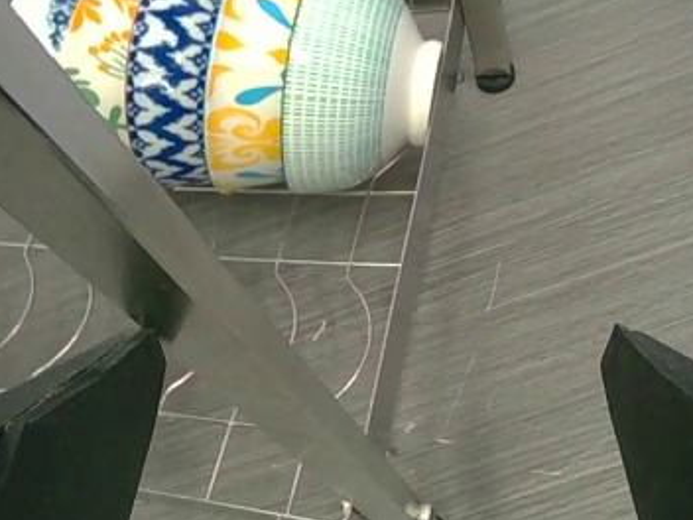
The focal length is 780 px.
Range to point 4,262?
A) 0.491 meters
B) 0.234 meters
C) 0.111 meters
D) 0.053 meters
A
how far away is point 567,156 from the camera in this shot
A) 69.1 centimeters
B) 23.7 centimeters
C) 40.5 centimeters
C
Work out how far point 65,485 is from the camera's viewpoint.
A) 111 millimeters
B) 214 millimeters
A
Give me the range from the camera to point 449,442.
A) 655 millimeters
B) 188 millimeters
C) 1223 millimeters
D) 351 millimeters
D
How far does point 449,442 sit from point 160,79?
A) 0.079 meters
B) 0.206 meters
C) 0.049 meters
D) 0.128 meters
B
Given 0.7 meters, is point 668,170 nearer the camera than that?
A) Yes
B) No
A
